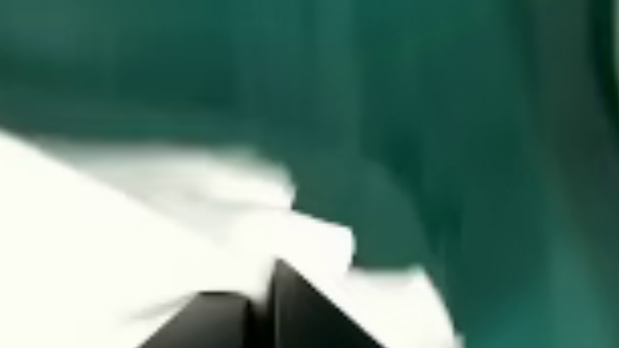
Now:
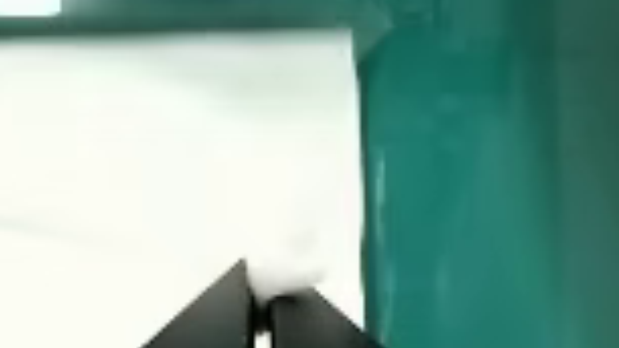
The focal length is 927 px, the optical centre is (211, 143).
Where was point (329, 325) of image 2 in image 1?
on the gripper
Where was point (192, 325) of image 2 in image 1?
on the gripper
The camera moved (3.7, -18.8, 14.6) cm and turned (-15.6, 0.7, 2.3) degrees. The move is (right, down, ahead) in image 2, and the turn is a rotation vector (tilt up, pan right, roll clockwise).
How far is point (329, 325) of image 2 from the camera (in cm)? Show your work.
Same point in image 1: it moves with the camera, so can't triangulate
Estimated depth ≈ 13.5 cm
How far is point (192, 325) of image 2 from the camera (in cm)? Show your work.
Same point in image 1: it moves with the camera, so can't triangulate
Estimated depth ≈ 13.6 cm
